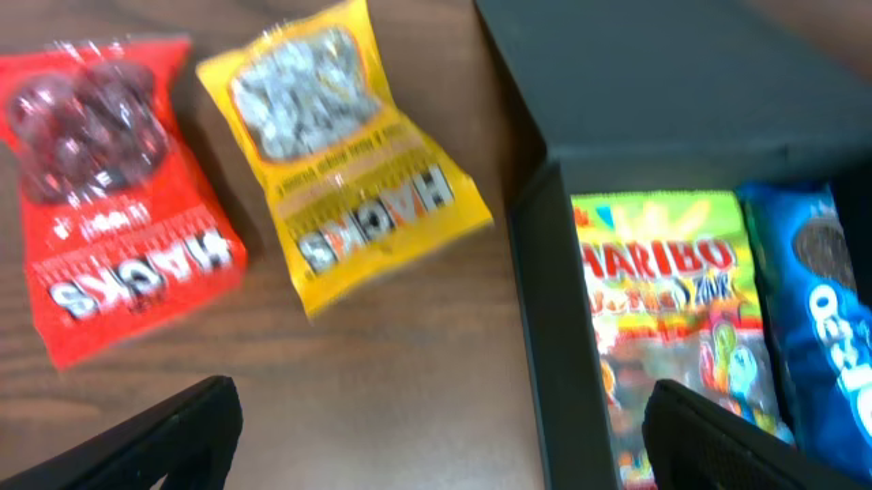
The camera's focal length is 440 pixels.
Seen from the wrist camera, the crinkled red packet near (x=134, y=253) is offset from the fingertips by fifteen centimetres to the left.
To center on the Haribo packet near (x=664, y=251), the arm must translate right.
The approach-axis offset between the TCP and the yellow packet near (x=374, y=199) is sixteen centimetres.
